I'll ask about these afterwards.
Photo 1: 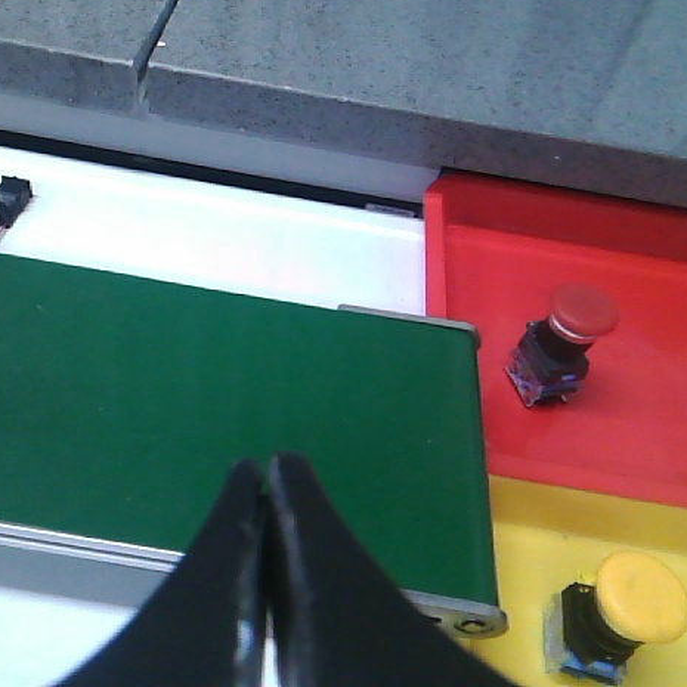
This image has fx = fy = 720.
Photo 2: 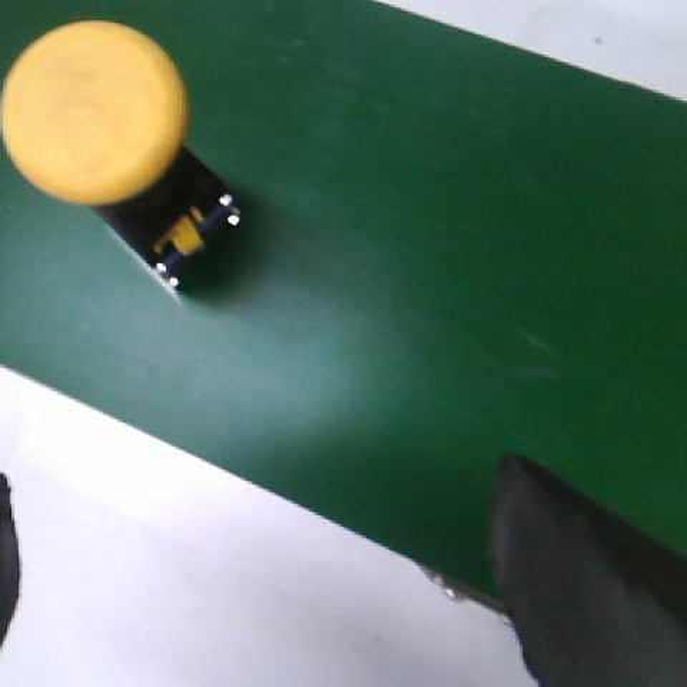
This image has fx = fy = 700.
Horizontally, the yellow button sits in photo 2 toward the left.
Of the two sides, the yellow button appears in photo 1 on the right.
